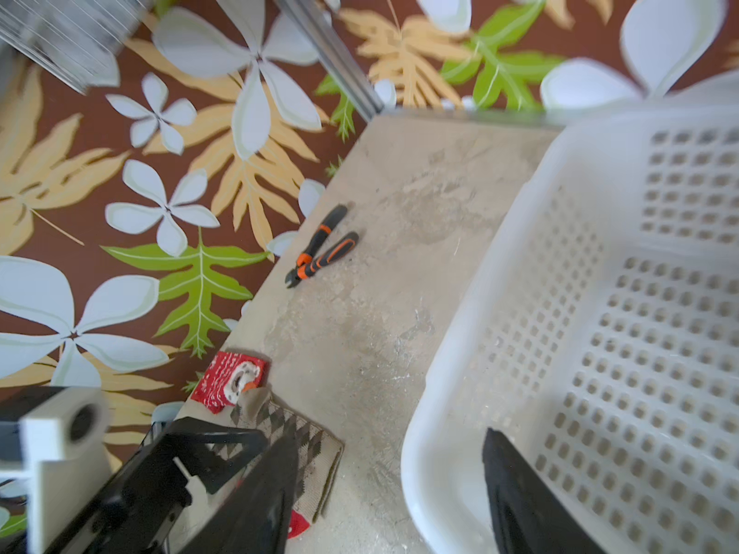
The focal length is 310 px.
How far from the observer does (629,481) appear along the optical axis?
188 mm

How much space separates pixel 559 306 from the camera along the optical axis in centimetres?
22.4

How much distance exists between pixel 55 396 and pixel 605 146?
14.84 inches

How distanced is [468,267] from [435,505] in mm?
218

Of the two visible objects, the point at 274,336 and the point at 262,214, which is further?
the point at 262,214

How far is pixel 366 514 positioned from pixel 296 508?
0.086 meters

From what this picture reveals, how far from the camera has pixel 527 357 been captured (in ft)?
0.713

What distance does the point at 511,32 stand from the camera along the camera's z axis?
32.1cm

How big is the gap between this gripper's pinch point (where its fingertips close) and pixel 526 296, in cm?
15.6

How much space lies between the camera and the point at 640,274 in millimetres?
224

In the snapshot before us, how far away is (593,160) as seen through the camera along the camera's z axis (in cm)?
20.0

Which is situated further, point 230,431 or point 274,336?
point 274,336

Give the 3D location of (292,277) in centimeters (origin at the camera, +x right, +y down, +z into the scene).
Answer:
(-12.6, 0.0, 52.0)

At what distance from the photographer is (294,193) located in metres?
0.629

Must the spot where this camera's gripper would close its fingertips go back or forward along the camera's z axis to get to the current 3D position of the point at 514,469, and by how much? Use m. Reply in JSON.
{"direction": "back", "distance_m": 0.020}

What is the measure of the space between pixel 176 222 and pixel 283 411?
0.345 meters

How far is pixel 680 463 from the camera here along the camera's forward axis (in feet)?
0.580

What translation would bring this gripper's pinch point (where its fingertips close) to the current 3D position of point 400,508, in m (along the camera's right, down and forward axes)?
(0.022, 0.142, 0.181)

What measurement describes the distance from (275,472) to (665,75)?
15.64 inches

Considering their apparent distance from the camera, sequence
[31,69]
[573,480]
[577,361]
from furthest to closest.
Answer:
1. [31,69]
2. [577,361]
3. [573,480]

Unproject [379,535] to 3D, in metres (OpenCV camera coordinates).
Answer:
(0.010, 0.216, 0.278)

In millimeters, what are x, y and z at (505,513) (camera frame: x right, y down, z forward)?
(36, 58, 80)

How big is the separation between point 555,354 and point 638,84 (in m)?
0.258

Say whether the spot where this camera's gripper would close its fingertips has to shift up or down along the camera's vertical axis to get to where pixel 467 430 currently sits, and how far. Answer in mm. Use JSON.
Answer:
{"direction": "down", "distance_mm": 42}

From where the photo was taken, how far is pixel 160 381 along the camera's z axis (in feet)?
2.026

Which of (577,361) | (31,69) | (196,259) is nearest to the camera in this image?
(577,361)

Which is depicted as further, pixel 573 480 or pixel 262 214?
pixel 262 214
